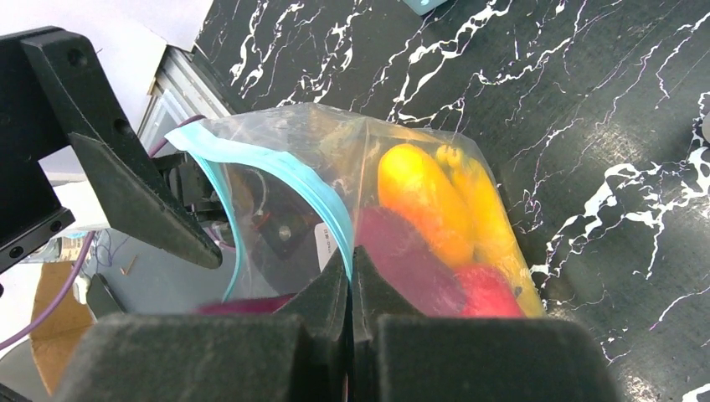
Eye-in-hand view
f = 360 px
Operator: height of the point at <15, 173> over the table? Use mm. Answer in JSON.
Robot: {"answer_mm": 299}
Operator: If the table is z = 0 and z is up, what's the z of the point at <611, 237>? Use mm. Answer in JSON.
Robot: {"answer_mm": 0}
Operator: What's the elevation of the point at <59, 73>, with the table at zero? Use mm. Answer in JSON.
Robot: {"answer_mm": 293}
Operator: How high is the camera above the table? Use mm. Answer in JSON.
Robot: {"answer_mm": 355}
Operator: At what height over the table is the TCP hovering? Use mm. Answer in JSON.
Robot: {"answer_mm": 230}
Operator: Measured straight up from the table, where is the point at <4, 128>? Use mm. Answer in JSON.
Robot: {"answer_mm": 306}
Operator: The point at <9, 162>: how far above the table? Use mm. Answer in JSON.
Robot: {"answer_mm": 302}
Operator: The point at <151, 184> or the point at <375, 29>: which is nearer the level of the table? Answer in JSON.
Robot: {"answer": "point at <375, 29>"}
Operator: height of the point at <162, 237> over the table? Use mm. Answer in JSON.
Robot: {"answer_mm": 250}
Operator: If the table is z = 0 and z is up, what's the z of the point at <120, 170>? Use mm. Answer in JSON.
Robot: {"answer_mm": 271}
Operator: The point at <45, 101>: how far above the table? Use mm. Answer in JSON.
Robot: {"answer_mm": 293}
